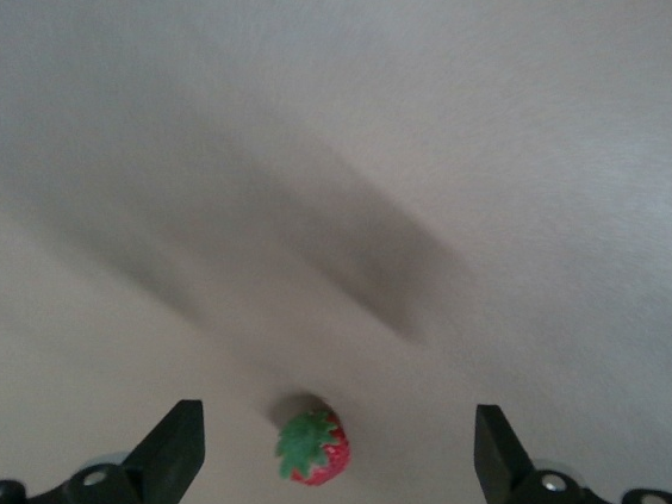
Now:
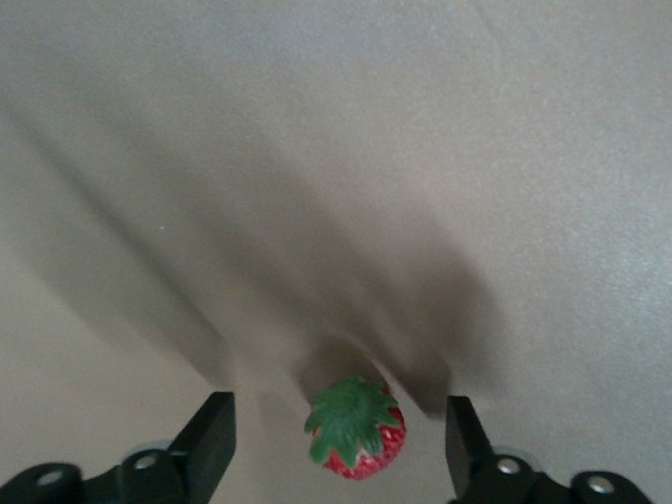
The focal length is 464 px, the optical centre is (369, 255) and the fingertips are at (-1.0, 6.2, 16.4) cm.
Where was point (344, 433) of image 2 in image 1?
[299, 455]
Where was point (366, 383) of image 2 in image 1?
[314, 415]
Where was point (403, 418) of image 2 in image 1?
[344, 434]
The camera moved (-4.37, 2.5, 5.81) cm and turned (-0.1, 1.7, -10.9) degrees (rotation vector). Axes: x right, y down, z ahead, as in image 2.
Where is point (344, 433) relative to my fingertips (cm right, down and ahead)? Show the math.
In image 1: (299, 455)
Lens distortion: small
With the camera's turn undone = (299, 455) rotated by (0.1, -1.7, 10.9) degrees = (248, 437)
Parallax in x = 248 − 344 = -96 px
Pixels from centre = 248 − 369 = -121 px
Depth = (focal length × move right − pixels from centre × move ahead) ÷ parallax = (464 × (-4.37) − (-121) × 5.81) ÷ (-96) = (-2027.68 − (-703.01)) ÷ (-96) = -1324.67 ÷ (-96) = 13.8 cm
Right of the camera = (x − centre x) × depth ÷ focal length = (344 − 369) × 13.8 ÷ 464 = -0.7 cm
Down from the camera = (y − centre y) × depth ÷ focal length = (433 − 255) × 13.8 ÷ 464 = 5.3 cm
Offset = (right, down, depth) − fingertips = (-0.7, 5.3, 13.8) − (-1.0, 6.2, 16.4) = (0.3, -0.9, -2.6) cm
Is that point where the fingertips would close? maybe
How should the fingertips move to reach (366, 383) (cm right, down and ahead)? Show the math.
In image 1: (314, 415)
Lens distortion: small
With the camera's turn undone = (314, 415) rotated by (0.1, -1.7, 10.9) degrees = (271, 400)
Parallax in x = 271 − 366 = -95 px
Pixels from centre = 271 − 369 = -98 px
Depth = (focal length × move right − pixels from centre × move ahead) ÷ parallax = (464 × (-4.37) − (-98) × 5.81) ÷ (-95) = (-2027.68 − (-569.38)) ÷ (-95) = -1458.3 ÷ (-95) = 15.4 cm
Right of the camera = (x − centre x) × depth ÷ focal length = (366 − 369) × 15.4 ÷ 464 = -0.1 cm
Down from the camera = (y − centre y) × depth ÷ focal length = (383 − 255) × 15.4 ÷ 464 = 4.2 cm
Offset = (right, down, depth) − fingertips = (-0.1, 4.2, 15.4) − (-1.0, 6.2, 16.4) = (0.9, -2.0, -1.0) cm
Is that point where the fingertips would close? no
